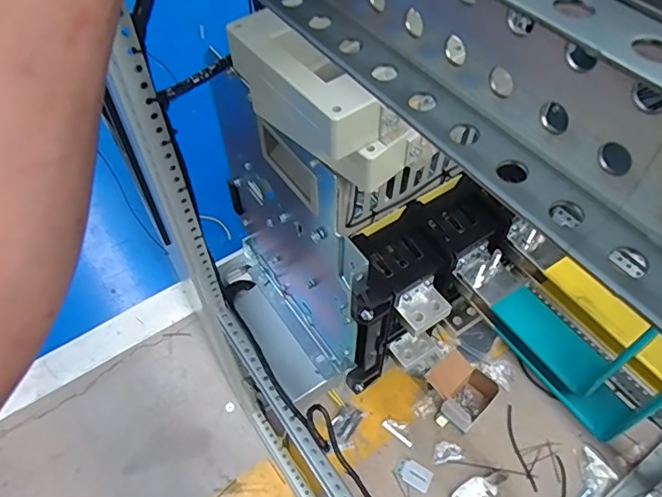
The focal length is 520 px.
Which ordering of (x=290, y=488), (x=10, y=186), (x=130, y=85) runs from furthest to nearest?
(x=290, y=488), (x=130, y=85), (x=10, y=186)

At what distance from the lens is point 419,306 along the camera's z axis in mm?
677

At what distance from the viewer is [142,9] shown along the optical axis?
502 millimetres

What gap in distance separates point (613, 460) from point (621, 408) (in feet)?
3.080

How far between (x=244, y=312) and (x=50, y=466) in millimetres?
819

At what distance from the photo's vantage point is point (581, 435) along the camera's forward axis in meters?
1.373

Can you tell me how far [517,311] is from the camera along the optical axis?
65.3 centimetres

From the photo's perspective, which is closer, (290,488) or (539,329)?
(539,329)

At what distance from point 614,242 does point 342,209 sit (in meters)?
0.438

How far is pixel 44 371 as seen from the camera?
144.5cm

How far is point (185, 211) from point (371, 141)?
1.112ft

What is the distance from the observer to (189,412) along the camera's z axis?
1388 millimetres

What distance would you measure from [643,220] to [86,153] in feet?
0.641

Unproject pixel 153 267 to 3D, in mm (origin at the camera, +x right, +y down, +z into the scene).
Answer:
(-557, 60, 1648)

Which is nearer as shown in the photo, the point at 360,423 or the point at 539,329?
the point at 539,329

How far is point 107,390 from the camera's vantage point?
143.0 cm

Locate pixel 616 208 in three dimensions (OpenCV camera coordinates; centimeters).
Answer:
(7.8, -1.1, 14.3)

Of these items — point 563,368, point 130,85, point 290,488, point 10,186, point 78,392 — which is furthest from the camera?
point 78,392

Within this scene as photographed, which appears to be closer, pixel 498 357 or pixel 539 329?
pixel 539 329

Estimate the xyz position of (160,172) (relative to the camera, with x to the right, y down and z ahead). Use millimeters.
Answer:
(-210, -94, 645)

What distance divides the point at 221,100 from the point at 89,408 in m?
1.071

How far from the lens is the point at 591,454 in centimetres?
134.5

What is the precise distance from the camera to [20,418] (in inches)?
54.21
